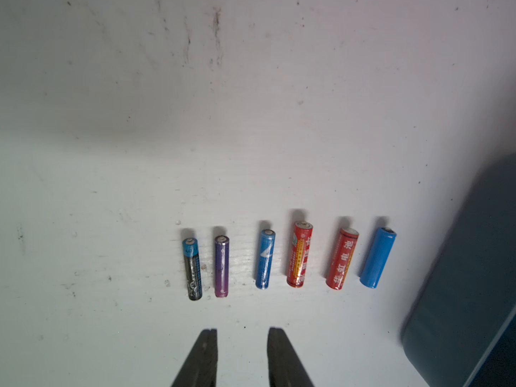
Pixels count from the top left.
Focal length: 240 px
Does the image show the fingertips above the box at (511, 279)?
no
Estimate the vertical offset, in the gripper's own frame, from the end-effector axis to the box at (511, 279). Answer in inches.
down by 1.4 inches
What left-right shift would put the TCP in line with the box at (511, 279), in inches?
right by 7.6 inches
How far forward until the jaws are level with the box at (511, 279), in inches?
2.7 inches
